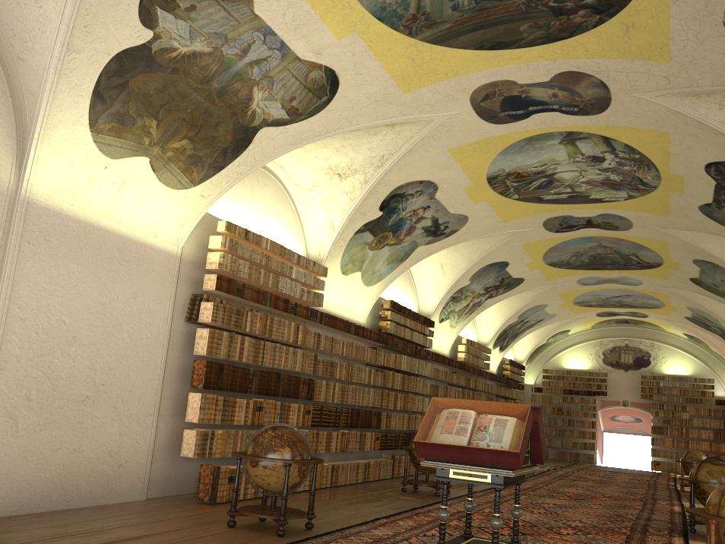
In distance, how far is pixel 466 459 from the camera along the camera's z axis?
7775 mm

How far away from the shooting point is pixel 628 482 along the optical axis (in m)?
23.8

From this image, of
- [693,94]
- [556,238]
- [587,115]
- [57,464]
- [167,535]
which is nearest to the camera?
[167,535]

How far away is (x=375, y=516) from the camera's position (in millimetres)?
11204

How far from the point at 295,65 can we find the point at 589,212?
10.7 m

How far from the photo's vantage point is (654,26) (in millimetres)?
9305

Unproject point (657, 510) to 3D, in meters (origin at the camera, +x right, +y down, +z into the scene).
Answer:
(6.91, 5.59, 15.62)

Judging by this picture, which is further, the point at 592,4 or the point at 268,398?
the point at 268,398

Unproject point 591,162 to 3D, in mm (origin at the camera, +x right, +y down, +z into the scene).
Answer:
(5005, -2397, 14748)

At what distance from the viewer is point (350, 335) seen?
16845 millimetres

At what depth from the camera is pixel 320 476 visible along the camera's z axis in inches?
554

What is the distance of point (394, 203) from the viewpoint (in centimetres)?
1561

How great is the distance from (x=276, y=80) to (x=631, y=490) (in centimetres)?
1709

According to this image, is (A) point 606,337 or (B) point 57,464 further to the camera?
(A) point 606,337

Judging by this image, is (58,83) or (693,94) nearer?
(58,83)

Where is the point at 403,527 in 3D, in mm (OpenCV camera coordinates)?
(620, 3897, 10184)

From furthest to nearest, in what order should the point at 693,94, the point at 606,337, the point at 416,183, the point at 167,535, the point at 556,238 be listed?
the point at 606,337 → the point at 556,238 → the point at 416,183 → the point at 693,94 → the point at 167,535

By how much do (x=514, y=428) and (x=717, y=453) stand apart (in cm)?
3114

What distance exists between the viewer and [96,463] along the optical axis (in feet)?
32.3

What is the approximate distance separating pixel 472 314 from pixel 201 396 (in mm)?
15825

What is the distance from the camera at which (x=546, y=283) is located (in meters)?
26.0

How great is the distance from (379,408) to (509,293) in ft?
28.3

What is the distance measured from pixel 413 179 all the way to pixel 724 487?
9.45m
